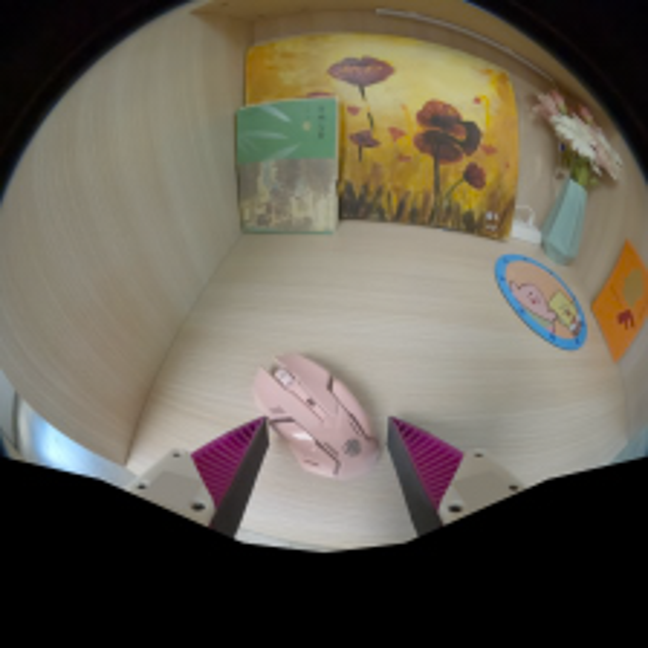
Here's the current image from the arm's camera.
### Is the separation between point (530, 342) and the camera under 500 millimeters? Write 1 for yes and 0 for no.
1

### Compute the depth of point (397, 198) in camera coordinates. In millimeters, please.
Around 379 millimeters.

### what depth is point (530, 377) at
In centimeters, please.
It's roughly 20.8 centimeters from the lens.

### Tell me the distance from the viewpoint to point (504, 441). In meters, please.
I'd estimate 0.170 meters.

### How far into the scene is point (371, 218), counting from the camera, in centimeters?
It's about 41.1 centimeters away.

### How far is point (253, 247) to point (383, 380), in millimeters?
I get 295 millimeters.

